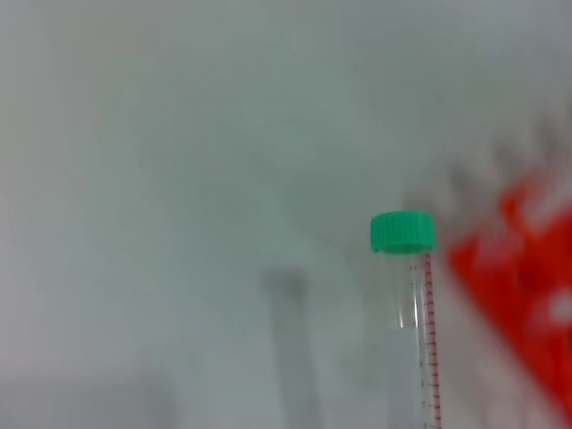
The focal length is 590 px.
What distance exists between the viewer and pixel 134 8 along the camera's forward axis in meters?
0.31

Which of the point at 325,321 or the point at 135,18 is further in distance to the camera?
the point at 135,18

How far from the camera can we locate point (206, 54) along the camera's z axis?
12.07 inches

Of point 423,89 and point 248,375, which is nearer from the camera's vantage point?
point 248,375

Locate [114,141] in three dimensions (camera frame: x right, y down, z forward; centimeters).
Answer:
(-7.8, -3.3, 26.8)

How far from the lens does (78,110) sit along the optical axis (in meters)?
0.27

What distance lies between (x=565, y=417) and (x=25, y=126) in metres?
0.27

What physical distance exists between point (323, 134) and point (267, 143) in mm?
32

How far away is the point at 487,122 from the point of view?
338 millimetres

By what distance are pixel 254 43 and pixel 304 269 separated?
13.3 cm

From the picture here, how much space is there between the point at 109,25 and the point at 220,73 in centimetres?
6.0

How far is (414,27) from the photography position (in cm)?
36.0

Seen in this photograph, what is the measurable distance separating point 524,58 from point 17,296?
12.50 inches

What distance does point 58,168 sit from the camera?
0.834 ft

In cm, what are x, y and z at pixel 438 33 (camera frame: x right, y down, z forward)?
(9.2, -11.0, 36.4)

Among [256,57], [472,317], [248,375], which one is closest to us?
[248,375]

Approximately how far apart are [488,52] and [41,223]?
0.28 meters

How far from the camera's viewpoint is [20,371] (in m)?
0.21

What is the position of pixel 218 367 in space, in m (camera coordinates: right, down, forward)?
(-0.026, 0.060, 0.230)

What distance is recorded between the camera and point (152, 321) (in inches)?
9.15

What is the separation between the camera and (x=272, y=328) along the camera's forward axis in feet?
0.80

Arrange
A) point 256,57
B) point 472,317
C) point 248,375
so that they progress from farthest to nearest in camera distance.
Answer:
point 256,57 > point 472,317 > point 248,375

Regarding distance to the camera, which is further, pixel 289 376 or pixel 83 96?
pixel 83 96
